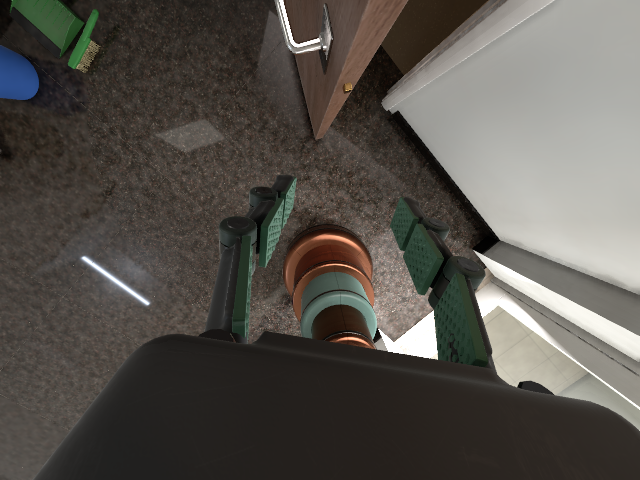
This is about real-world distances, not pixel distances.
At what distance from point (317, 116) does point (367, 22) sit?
707 millimetres

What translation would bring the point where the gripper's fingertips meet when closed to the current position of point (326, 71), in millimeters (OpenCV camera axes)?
(-5, -296, 307)

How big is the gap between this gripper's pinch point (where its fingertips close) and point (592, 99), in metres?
0.710

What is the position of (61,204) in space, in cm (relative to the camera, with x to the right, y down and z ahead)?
(-143.6, -19.7, 142.4)

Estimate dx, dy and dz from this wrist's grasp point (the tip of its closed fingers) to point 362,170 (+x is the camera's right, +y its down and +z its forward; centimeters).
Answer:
(22.4, -37.7, 128.6)

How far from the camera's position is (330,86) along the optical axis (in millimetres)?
480

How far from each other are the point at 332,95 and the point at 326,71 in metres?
0.041

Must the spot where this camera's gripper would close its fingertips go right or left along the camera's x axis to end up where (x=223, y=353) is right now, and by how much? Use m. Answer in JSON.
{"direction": "left", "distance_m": 0.033}

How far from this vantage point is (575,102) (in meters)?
0.562

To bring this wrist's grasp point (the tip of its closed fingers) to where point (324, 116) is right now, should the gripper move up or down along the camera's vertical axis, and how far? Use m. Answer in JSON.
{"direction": "up", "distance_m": 0.323}

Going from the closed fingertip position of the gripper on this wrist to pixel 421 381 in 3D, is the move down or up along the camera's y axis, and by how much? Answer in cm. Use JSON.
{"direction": "down", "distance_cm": 4.2}

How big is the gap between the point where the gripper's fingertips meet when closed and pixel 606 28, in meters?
0.629

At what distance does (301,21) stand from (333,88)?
1.196ft

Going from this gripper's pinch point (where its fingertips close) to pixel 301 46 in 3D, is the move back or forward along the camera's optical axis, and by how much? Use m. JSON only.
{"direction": "forward", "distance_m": 0.226}

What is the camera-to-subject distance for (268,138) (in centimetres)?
138.2

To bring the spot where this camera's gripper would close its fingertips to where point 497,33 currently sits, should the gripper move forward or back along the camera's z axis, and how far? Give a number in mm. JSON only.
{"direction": "forward", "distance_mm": 399}

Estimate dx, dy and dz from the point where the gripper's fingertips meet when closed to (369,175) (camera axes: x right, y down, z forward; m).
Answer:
(0.266, -0.351, 1.296)

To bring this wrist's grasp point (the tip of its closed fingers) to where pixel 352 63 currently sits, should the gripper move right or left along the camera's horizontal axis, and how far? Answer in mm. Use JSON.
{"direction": "right", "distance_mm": 26}

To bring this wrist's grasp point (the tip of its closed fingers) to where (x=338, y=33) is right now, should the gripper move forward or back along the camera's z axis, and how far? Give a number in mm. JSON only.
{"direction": "forward", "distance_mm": 153}

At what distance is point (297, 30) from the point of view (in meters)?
0.820
